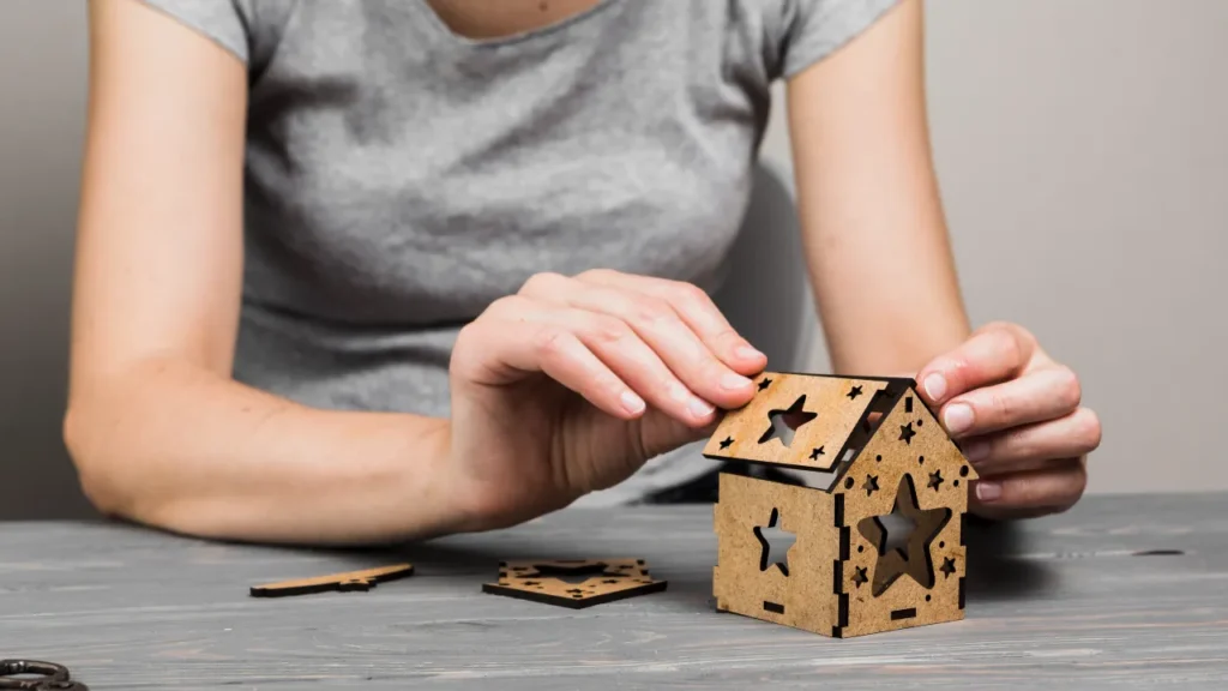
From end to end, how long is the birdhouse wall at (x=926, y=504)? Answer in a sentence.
The longest side of the birdhouse wall at (x=926, y=504) is approximately 10.3 centimeters.
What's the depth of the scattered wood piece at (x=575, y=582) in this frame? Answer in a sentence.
The range from the camera to the scattered wood piece at (x=575, y=582) is 89.8 centimeters.
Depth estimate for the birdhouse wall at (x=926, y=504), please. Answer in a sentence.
Measured from the camera, the birdhouse wall at (x=926, y=504) is 83.2 centimeters away.
